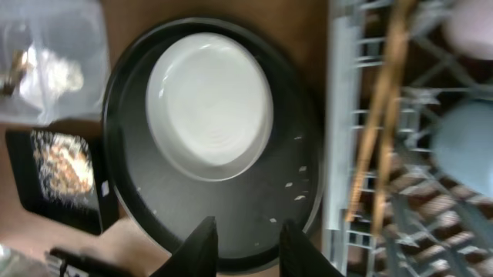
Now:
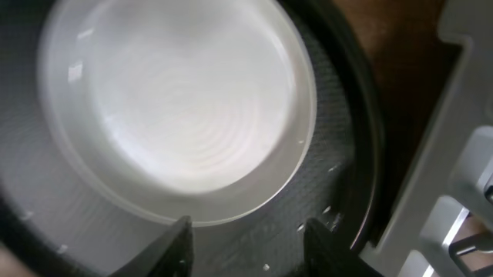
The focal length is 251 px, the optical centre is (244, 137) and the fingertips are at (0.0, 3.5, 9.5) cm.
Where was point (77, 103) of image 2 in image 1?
[161, 111]
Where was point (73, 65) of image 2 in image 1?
[160, 90]
